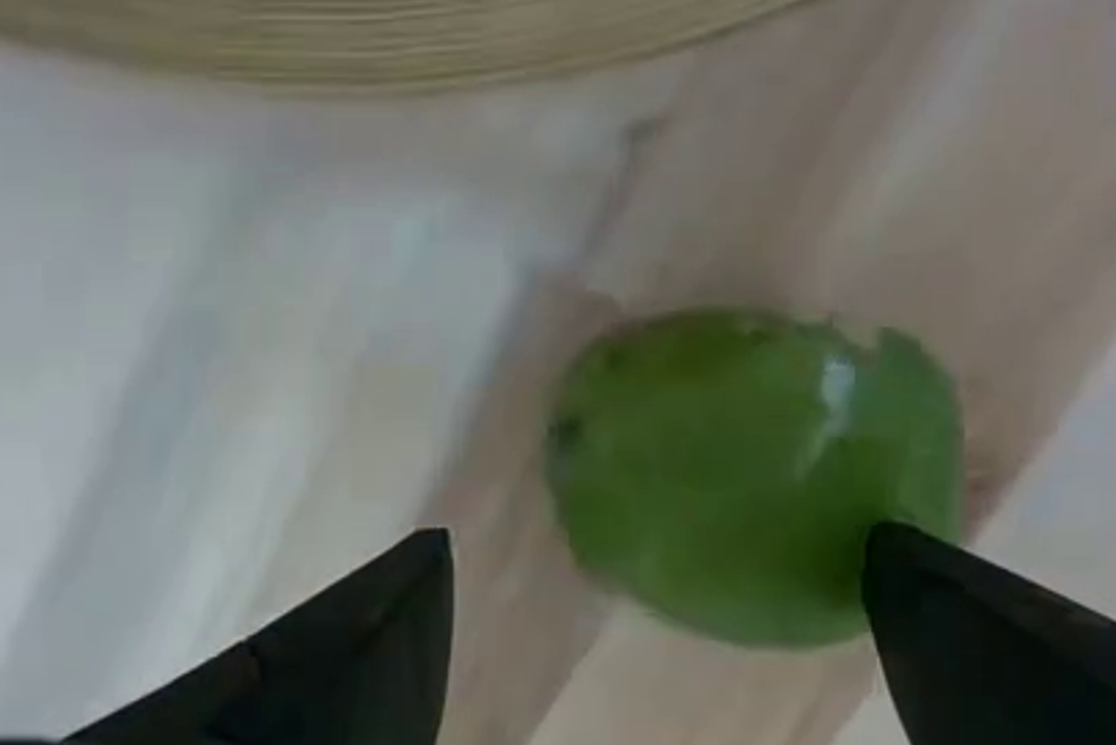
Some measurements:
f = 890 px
Please work out how wide the green lime at pixel (754, 435) is. In centimeters, please. A rough figure will do. Just the number.
6
what is distance of the green lime at pixel (754, 435) to the camera
In centimeters, please. A rough figure will do. Just the number.
11
